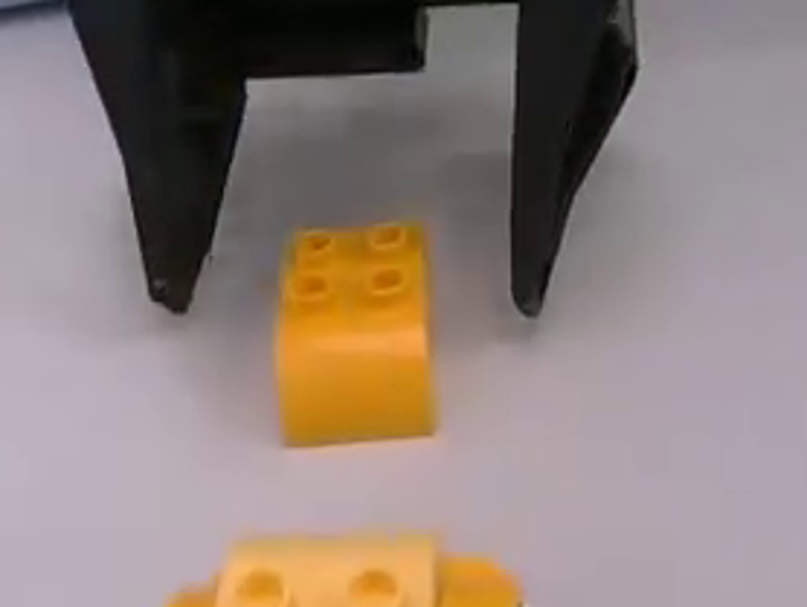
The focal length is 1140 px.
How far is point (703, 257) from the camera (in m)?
0.28
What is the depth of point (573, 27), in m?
0.23
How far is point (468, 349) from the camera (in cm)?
25.8
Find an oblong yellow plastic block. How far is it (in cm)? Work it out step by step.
Pixel: (355, 379)
Edges: (276, 340), (427, 329)
Size in pixels = sqrt((427 - 276)**2 + (340 - 329)**2) = 151 px
Real size ~ 3.1 cm
Distance from the camera = focal length * real size / size in pixels = 1140 * 3.1 / 151 = 23.4 cm
